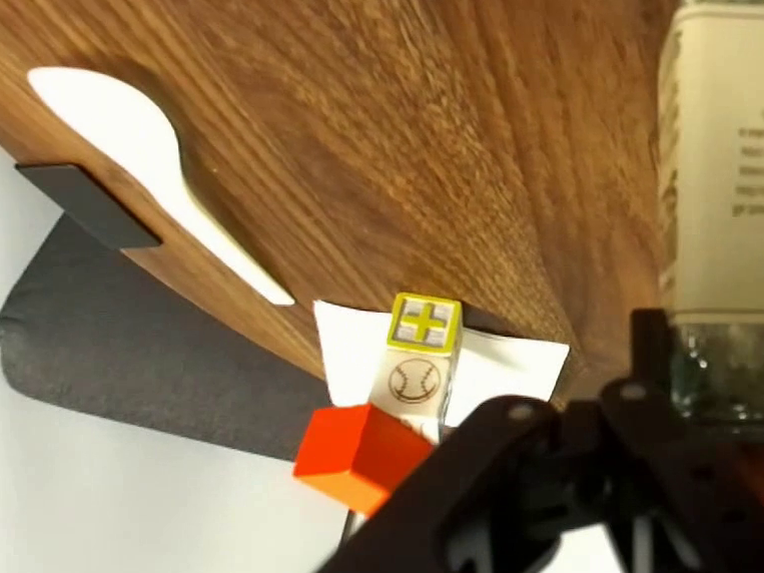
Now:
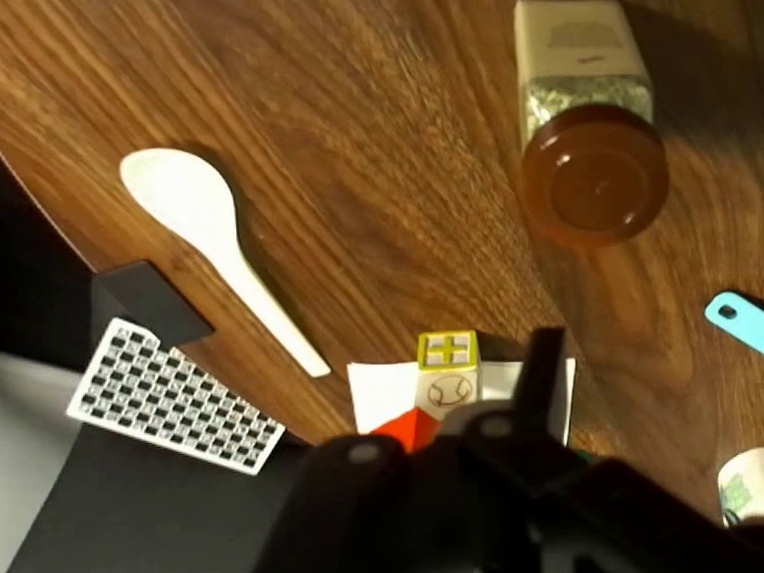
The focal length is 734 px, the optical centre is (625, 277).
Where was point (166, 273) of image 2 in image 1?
[102, 181]
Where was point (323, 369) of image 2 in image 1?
[286, 300]
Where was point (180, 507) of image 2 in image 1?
hidden
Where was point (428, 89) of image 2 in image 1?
[434, 64]
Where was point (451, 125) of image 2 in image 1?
[459, 108]
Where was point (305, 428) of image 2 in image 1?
[265, 339]
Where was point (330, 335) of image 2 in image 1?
[295, 272]
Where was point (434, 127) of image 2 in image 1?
[437, 106]
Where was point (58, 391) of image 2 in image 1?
hidden
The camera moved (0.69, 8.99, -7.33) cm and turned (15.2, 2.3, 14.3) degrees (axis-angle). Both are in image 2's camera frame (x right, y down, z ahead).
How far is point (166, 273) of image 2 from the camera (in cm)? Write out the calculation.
In image 1: (102, 181)
Lens distortion: small
Without the rotation = (102, 181) rotated by (-15.2, -2.3, -14.3) degrees = (59, 519)
Shift in y = 519 - 273 = 246 px
Pixels from centre = 519 - 277 = 242 px
Depth = (focal length * move down - pixels from centre * move ahead) / shift = (734 * 8.99 - 242 * (-7.33)) / 246 = (6598.66 - (-1773.86)) / 246 = 8372.52 / 246 = 34.0 cm
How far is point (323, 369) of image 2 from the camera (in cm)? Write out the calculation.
In image 1: (286, 300)
Lens distortion: small
Without the rotation = (286, 300) rotated by (-15.2, -2.3, -14.3) degrees = (270, 598)
Shift in y = 598 - 369 = 229 px
Pixels from centre = 598 - 277 = 321 px
Depth = (focal length * move down - pixels from centre * move ahead) / shift = (734 * 8.99 - 321 * (-7.33)) / 229 = (6598.66 - (-2352.93)) / 229 = 8951.59 / 229 = 39.1 cm
